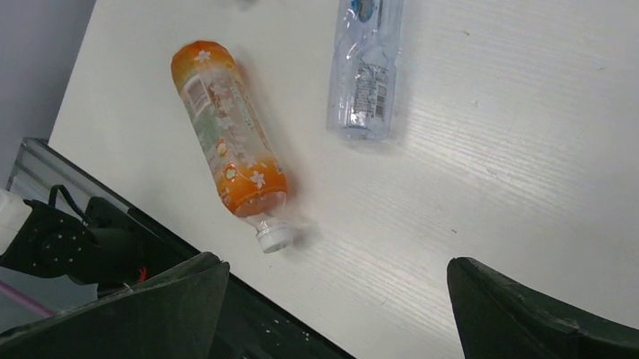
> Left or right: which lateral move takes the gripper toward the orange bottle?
Left
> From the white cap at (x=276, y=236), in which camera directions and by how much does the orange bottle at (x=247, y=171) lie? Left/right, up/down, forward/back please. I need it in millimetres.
Left: 25 millimetres, up: 57 millimetres and back: 5 millimetres
